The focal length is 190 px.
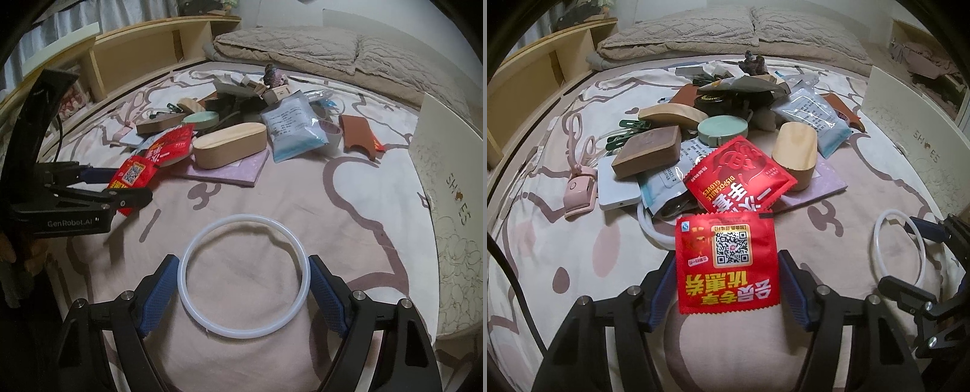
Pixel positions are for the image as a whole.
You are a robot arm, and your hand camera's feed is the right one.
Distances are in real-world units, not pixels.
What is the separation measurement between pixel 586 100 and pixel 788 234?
1.528ft

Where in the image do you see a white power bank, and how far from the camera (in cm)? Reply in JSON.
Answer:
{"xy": [616, 186], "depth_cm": 14.2}

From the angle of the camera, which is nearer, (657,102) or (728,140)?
(728,140)

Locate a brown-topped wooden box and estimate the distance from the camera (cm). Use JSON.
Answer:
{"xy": [650, 150], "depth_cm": 13.9}

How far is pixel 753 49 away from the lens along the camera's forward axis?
1.839 feet

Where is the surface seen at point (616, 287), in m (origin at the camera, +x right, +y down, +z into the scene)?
(-0.077, 0.056, 0.104)

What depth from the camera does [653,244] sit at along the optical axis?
0.420ft

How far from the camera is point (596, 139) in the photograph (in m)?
0.202

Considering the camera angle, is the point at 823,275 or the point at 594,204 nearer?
the point at 823,275

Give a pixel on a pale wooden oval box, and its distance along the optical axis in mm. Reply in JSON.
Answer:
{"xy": [794, 150], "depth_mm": 147}

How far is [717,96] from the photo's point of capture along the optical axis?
0.610 ft

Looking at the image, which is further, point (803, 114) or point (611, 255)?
point (803, 114)

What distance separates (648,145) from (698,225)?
0.305 ft

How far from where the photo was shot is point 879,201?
14.7 cm

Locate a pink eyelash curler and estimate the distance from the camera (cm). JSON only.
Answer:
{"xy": [579, 186], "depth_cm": 14.1}

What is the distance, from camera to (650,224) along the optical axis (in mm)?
138

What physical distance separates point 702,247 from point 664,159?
82 millimetres

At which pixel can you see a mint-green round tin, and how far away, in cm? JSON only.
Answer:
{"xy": [722, 128], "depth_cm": 16.3}

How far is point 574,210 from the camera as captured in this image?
0.136 meters

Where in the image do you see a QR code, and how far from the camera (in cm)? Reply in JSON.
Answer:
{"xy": [727, 262], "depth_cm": 10.7}

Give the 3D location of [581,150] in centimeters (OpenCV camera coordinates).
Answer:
(-20.2, -7.8, 19.0)

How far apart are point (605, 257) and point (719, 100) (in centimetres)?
19.0

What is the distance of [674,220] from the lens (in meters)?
0.142
